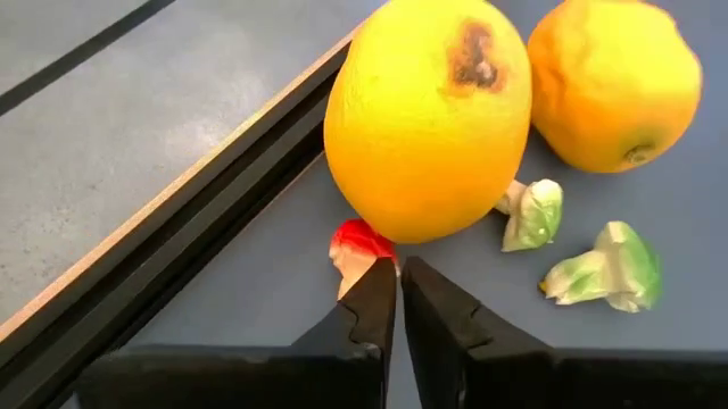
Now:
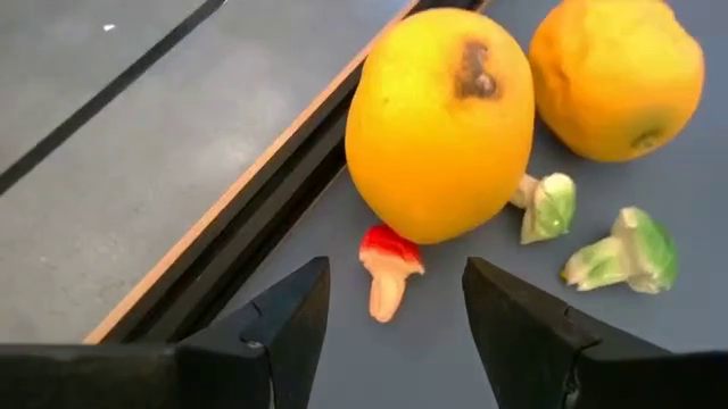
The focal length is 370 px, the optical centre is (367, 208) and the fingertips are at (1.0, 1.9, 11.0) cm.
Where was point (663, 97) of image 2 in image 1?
[659, 108]
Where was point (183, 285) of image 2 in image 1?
[125, 271]
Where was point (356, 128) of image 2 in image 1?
[338, 110]
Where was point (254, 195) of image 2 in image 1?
[214, 178]
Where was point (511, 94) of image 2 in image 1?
[511, 87]
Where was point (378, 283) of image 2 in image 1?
[347, 283]
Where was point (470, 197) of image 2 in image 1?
[457, 195]
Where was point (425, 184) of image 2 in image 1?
[412, 177]
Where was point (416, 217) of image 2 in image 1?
[397, 214]
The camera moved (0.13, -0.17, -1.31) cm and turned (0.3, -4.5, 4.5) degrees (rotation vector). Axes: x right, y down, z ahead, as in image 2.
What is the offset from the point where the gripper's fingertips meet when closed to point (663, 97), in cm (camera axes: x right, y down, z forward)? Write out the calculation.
Same point in image 1: (659, 108)
Lens distortion: small
Corrected for the turn = (659, 108) rotated by (-0.3, 4.5, -4.5) degrees = (699, 78)
Parallax in x = 699 - 663 = 36 px
Pixels from centre = 699 - 367 = 332 px
Depth = (focal length * move right - pixels from centre * move ahead) / parallax = (370 * 0.13 - 332 * (-1.31)) / 36 = (48.1 - (-434.92)) / 36 = 483.02 / 36 = 13.4 cm
Right of the camera ~ 10.9 cm
Down from the camera ~ -4.1 cm
From the fingertips = (right, down, depth) - fingertips = (10.9, -4.1, 13.4) - (1.0, 1.9, 11.0) = (9.9, -6.0, 2.4) cm
If I closed now, would that point be between the fingertips? no
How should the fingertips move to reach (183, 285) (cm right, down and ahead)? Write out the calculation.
Same point in image 1: (125, 271)
Lens distortion: small, but there's too little parallax to triangulate reliably
Depth ~ 14.0 cm
Right of the camera = (x - centre x) * depth / focal length = (183 - 367) * 14.0 / 370 = -7.0 cm
Down from the camera = (y - centre y) * depth / focal length = (285 - 208) * 14.0 / 370 = 2.9 cm
From the fingertips = (right, down, depth) - fingertips = (-7.0, 2.9, 14.0) - (1.0, 1.9, 11.0) = (-8.0, 1.0, 3.0) cm
If I closed now, would that point be between the fingertips? no
